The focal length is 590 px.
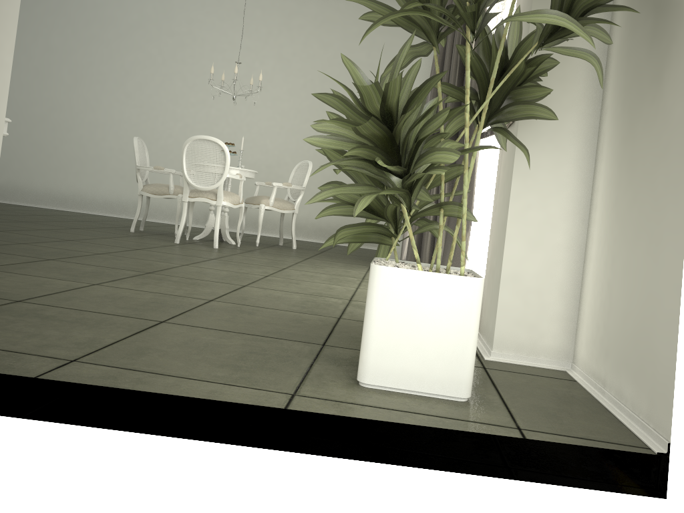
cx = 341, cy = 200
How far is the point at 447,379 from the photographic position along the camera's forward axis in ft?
5.47

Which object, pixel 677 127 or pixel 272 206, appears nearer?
pixel 677 127

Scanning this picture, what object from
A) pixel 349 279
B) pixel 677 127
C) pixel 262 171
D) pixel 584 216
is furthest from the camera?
pixel 262 171

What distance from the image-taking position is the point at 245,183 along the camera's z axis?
892 cm

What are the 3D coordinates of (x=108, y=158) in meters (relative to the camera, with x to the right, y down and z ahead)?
(-3.62, -0.65, 9.15)

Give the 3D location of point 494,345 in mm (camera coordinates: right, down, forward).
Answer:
(588, 555, 2270)

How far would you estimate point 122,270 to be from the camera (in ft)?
11.3

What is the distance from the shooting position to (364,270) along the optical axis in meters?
5.21

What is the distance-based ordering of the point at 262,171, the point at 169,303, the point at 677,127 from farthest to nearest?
1. the point at 262,171
2. the point at 169,303
3. the point at 677,127

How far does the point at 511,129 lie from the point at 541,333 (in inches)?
32.3

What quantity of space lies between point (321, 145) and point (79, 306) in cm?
133

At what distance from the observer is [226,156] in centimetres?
563

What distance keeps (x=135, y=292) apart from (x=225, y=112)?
6.51m

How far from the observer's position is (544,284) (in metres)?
2.26

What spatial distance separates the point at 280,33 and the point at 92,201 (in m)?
3.90

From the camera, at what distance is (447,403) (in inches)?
64.3

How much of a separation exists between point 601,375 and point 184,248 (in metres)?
4.08

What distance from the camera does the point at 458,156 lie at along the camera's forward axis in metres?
1.50

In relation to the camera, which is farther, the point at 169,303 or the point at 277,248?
the point at 277,248

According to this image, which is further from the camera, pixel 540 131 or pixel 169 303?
pixel 169 303

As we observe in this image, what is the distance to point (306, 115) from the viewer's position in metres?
8.87

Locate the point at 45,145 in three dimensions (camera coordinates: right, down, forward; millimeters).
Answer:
(-4660, -860, 9256)

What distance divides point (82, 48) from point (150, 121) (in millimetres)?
1623
